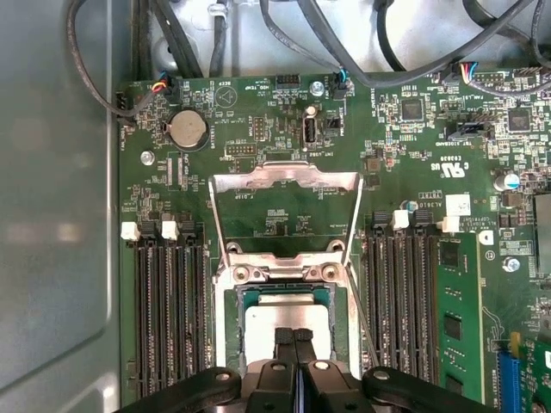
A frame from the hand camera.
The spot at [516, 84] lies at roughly 19 cm from the camera.
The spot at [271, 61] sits 20 cm from the camera.
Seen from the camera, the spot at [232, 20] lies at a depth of 21 cm.
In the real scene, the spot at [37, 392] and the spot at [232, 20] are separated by 21 cm, point to point.
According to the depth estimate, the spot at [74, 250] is 15 cm from the camera.
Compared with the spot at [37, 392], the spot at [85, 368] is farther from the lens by 3 cm.
